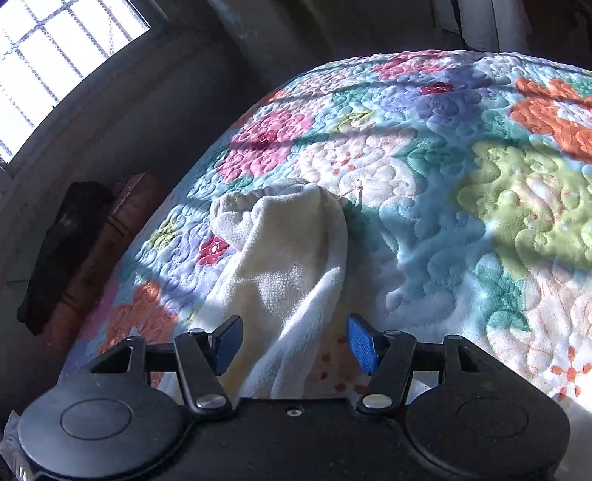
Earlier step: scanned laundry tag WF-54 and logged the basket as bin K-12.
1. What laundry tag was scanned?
WF-54
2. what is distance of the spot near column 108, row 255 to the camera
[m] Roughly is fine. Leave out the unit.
0.43
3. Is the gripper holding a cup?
No, it isn't.
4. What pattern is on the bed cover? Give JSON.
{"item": "bed cover", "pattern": "floral"}
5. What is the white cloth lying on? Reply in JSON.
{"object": "white cloth", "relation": "on", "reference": "quilt"}
